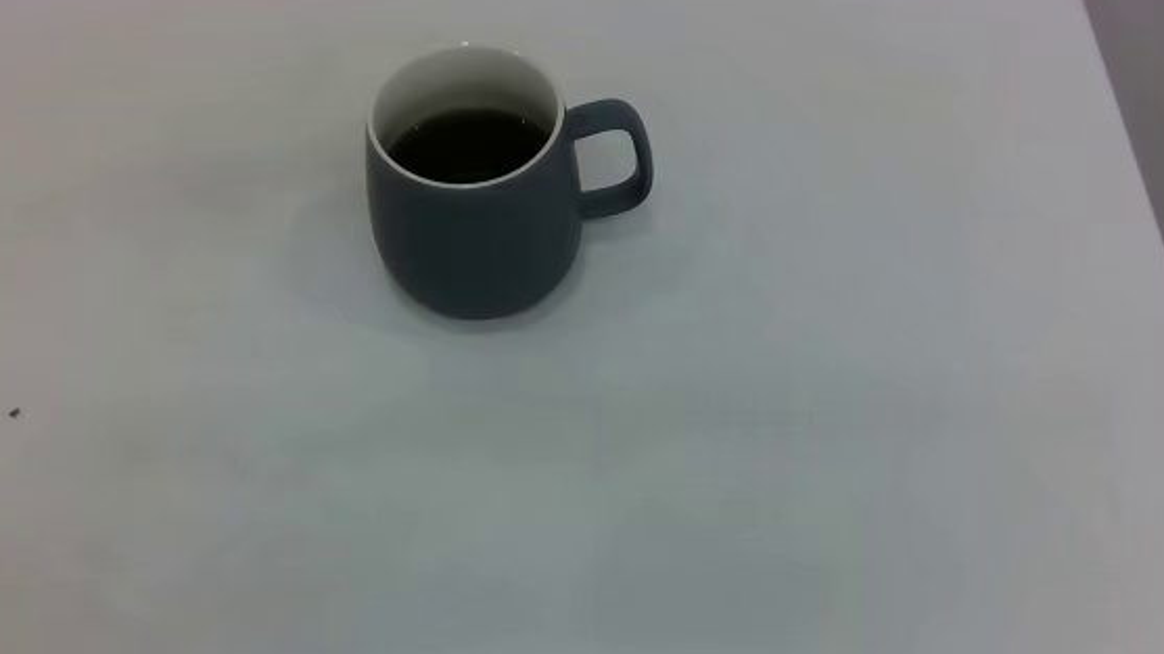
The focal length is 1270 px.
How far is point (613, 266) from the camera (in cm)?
59.7
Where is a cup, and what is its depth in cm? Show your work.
Position in the image: (475, 249)
Opposite edges: (396, 74), (575, 256)
Span in pixels = sqrt((575 - 396)^2 + (256 - 74)^2) = 255 px
True span: about 10.9 cm
Distance from the camera = focal length * true span / span in pixels = 1270 * 10.9 / 255 = 54.3 cm
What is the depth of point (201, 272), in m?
0.596
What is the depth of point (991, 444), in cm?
55.1
